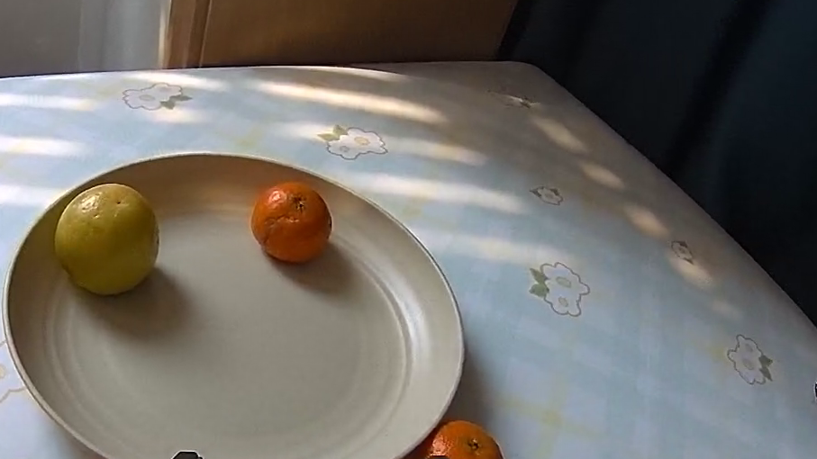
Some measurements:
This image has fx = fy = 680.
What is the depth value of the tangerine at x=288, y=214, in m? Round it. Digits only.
0.32

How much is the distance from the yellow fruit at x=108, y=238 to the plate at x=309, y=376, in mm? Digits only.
103

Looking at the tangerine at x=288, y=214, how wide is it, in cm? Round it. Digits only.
4

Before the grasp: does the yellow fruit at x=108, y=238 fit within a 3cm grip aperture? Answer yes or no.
No

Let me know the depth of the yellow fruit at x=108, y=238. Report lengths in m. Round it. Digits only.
0.27

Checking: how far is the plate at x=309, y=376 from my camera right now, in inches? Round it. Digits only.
11

